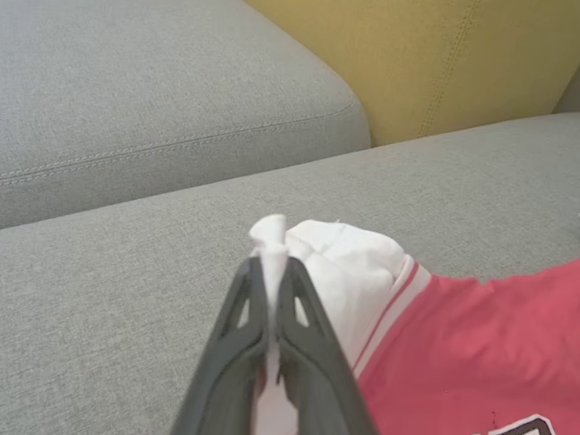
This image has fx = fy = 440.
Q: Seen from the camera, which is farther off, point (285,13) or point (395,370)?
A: point (285,13)
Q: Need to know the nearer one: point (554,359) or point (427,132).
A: point (554,359)
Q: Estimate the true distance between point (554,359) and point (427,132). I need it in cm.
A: about 43.9 centimeters
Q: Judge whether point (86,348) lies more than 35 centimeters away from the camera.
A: no
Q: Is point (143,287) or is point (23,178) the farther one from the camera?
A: point (23,178)
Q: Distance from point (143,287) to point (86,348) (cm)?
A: about 4.8 centimeters
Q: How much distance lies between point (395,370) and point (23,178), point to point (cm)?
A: about 36.5 centimeters
